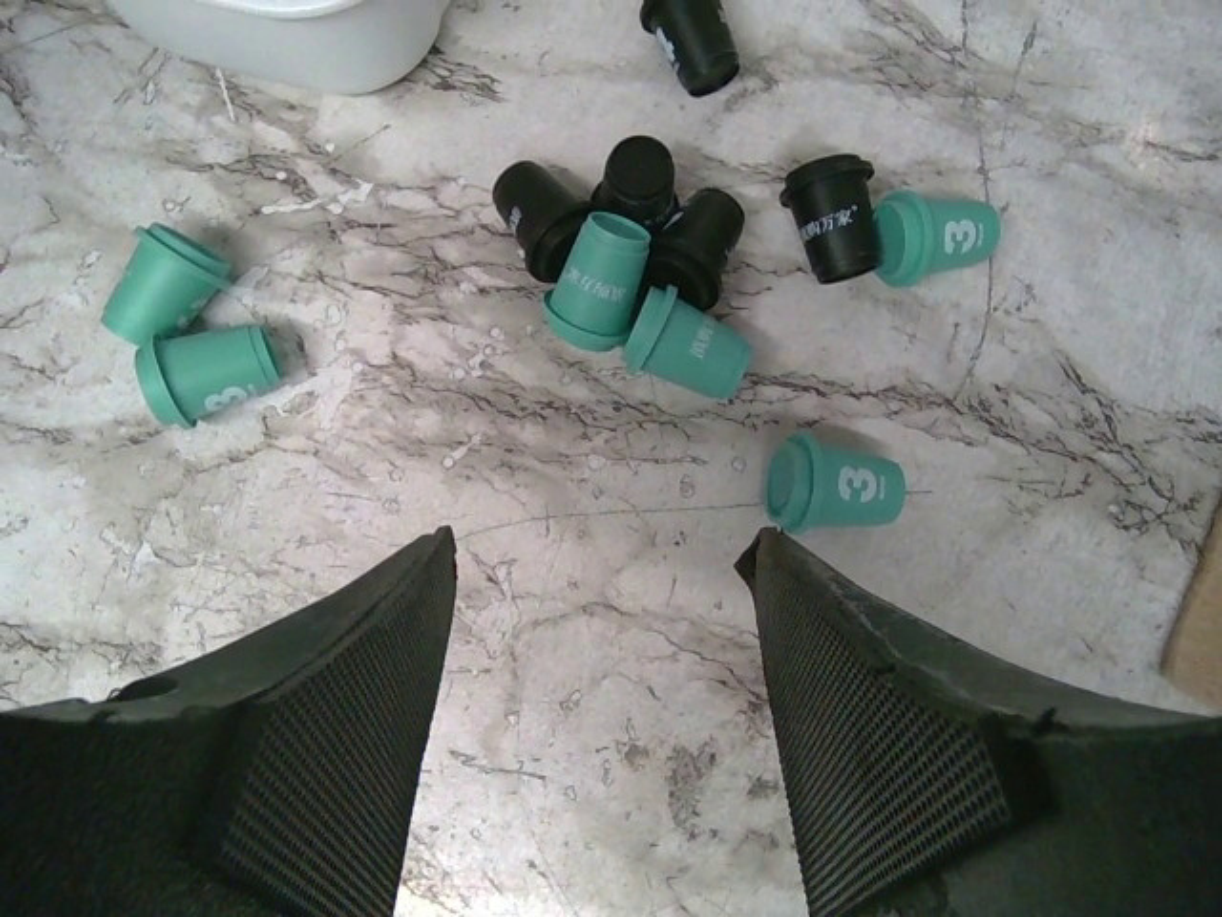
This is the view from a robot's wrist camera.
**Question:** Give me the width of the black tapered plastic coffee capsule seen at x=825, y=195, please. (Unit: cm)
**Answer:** 2.8cm.

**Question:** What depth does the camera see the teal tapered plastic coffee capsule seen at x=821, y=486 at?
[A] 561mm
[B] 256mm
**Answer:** [B]

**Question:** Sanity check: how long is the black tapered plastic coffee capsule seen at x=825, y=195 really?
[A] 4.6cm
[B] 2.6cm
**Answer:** [A]

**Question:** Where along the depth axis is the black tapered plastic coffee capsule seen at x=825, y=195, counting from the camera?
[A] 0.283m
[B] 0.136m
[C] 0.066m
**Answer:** [A]

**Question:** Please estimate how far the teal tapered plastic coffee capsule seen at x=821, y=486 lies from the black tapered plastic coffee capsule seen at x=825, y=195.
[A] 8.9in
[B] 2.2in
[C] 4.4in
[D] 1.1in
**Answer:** [C]

